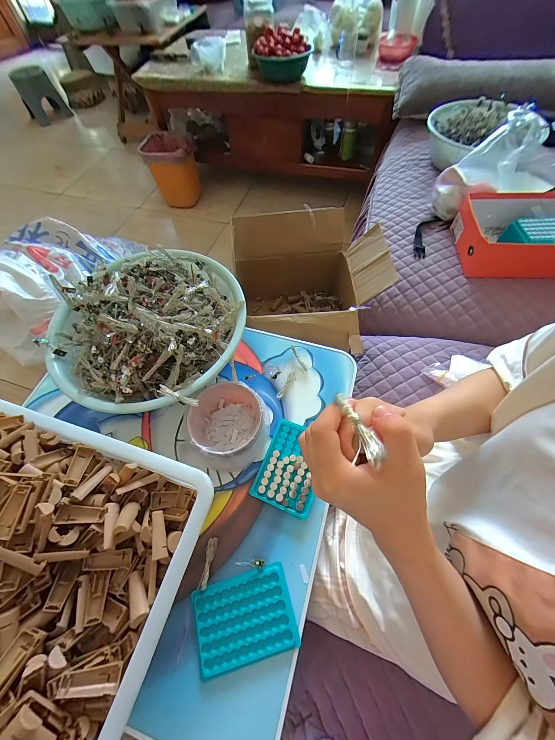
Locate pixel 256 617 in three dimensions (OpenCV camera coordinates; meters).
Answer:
(-0.028, 0.329, 0.370)

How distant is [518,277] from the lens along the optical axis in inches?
25.58

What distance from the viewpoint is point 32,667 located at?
247 millimetres

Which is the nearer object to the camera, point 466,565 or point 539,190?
point 466,565

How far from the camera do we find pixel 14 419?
1.225 feet

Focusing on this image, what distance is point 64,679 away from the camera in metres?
0.256

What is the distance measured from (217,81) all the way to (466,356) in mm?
1463

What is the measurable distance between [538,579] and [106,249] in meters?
1.503

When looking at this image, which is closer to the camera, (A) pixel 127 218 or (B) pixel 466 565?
(B) pixel 466 565

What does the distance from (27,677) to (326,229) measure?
0.789 meters

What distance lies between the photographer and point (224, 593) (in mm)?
384

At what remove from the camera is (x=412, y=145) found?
0.952m

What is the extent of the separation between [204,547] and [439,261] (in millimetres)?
795

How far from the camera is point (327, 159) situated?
133.6 cm

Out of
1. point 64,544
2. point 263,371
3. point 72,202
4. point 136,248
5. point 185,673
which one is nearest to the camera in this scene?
point 64,544

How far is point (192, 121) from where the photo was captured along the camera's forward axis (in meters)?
1.591

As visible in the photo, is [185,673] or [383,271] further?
[383,271]

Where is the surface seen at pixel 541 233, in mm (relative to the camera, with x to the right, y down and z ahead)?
(591, -305, 623)

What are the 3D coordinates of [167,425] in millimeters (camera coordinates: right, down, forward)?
(-199, 101, 505)

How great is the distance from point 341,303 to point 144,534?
2.086 ft

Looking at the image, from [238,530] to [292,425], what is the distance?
18.0 centimetres

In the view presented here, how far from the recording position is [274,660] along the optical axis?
0.350 meters

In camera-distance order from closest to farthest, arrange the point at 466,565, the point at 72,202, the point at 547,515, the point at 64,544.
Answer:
1. the point at 547,515
2. the point at 466,565
3. the point at 64,544
4. the point at 72,202
